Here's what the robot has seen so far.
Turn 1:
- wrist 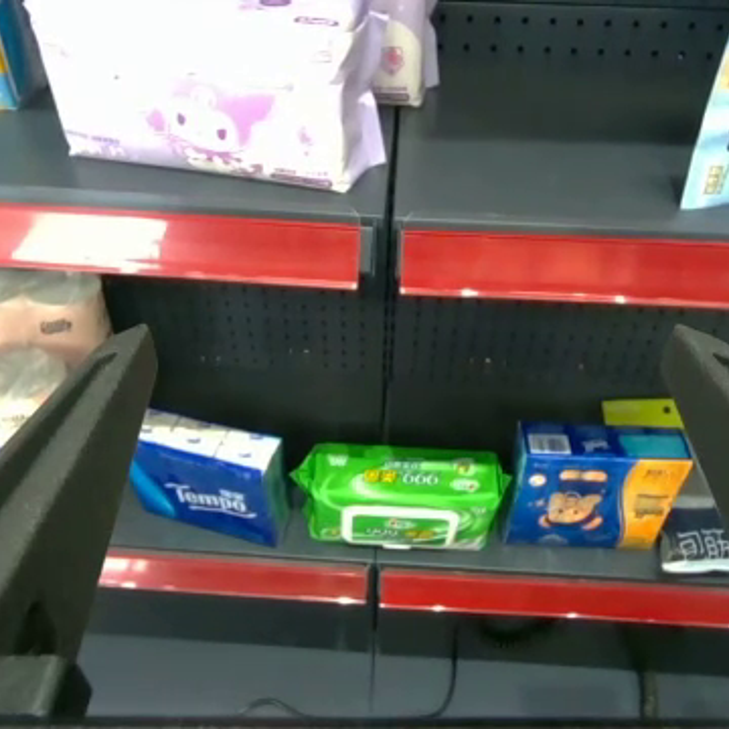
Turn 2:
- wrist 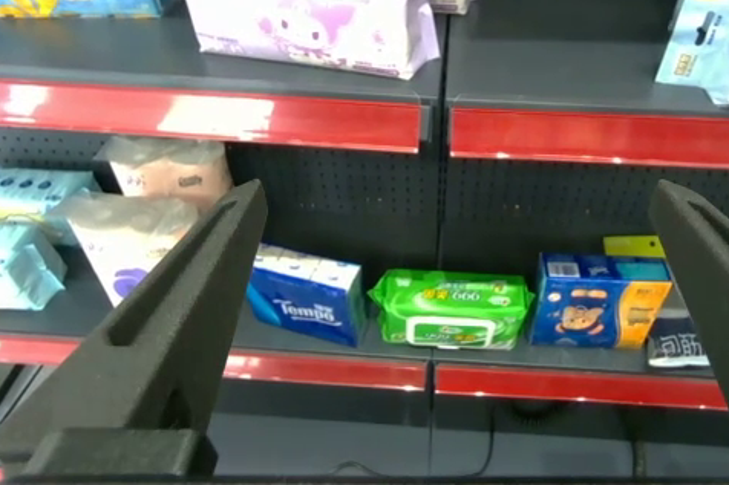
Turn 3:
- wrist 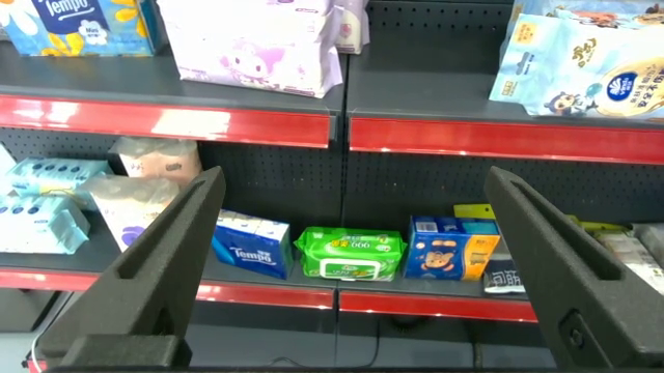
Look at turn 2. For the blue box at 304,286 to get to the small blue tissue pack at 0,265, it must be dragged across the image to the left.
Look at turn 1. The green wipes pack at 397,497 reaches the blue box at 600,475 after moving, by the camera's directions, 18.8 cm to the right, 2.1 cm up and 0.2 cm back.
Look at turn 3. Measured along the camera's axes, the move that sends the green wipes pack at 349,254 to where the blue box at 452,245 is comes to 19.0 cm to the right, 1.6 cm up and 0.3 cm forward.
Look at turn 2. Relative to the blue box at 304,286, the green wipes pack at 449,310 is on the right in the image.
